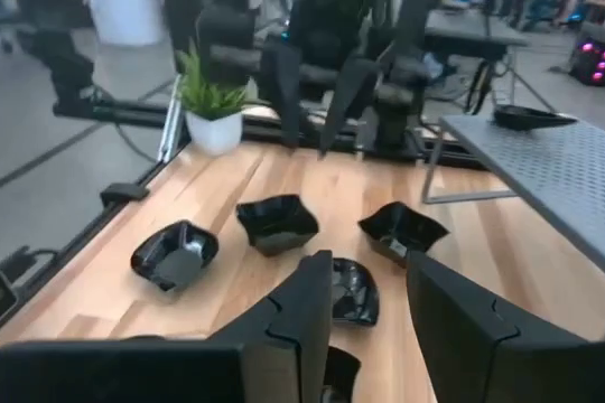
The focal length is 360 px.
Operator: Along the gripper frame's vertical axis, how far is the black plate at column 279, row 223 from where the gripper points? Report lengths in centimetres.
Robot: 13.8 centimetres down.
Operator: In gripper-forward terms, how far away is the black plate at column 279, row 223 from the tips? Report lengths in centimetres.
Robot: 33.8 centimetres.
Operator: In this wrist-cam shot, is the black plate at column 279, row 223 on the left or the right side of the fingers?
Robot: Left.
